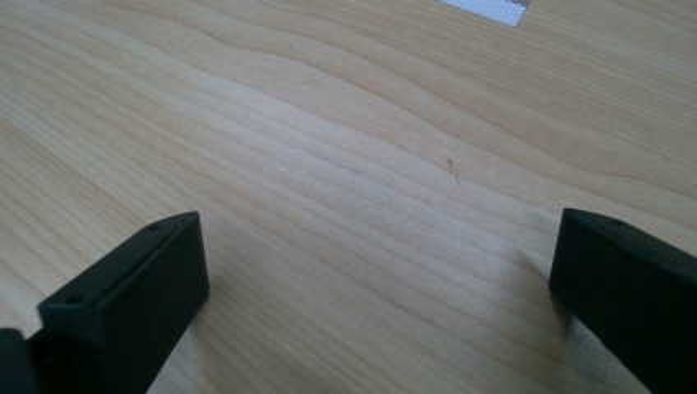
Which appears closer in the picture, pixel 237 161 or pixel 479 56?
pixel 237 161

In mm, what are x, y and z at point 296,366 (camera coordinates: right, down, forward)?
(-12, 42, 87)

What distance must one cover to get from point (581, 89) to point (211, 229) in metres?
0.137

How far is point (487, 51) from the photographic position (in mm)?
138

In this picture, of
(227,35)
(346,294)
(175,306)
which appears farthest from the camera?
(227,35)

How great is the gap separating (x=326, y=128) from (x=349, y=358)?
71mm

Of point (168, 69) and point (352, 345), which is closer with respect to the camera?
point (352, 345)

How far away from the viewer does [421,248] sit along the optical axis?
0.102 metres

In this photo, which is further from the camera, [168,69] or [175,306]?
[168,69]

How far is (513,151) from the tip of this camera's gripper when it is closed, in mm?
52

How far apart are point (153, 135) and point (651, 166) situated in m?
0.164

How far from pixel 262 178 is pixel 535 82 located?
0.104 metres

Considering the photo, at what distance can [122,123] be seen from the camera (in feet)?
0.395

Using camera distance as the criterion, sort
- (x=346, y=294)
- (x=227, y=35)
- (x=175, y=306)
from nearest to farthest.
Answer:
1. (x=175, y=306)
2. (x=346, y=294)
3. (x=227, y=35)

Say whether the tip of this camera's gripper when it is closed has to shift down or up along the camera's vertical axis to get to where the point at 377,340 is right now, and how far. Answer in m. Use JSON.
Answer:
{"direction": "down", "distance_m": 0.028}

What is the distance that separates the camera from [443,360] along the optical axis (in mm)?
88

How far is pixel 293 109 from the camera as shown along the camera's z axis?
0.124 metres

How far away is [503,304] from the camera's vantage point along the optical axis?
3.73 inches

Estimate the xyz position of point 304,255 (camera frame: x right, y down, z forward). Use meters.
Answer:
(-0.012, 0.016, 0.100)

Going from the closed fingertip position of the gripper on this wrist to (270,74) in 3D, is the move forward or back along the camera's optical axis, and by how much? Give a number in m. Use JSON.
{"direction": "forward", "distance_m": 0.019}

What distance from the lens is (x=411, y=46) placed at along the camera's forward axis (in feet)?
0.456

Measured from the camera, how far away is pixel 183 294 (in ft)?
0.241

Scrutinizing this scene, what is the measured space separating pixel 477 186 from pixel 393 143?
30 mm

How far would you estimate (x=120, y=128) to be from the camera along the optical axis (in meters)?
0.120

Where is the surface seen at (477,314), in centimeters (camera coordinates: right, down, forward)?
(3.4, 3.1, 9.3)

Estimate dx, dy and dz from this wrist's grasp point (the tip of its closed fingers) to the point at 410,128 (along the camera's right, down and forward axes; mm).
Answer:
(12, -32, 8)

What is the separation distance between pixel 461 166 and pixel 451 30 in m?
0.065
